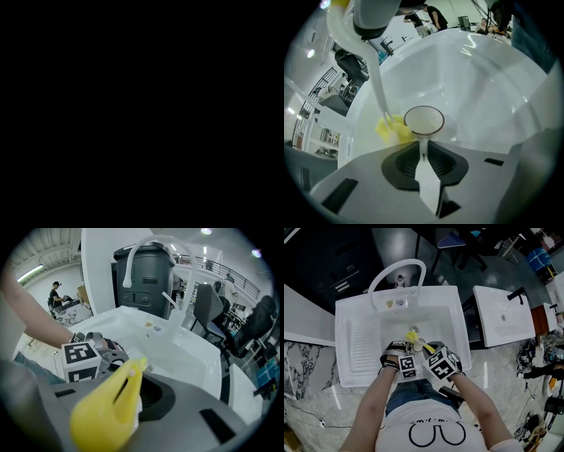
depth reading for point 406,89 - 263 mm.
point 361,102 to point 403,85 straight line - 172 mm.
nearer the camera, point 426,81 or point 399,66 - Point 399,66.
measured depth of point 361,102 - 187 mm.
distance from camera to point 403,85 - 250 mm.
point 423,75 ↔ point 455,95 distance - 129 mm.
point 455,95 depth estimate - 184 mm.
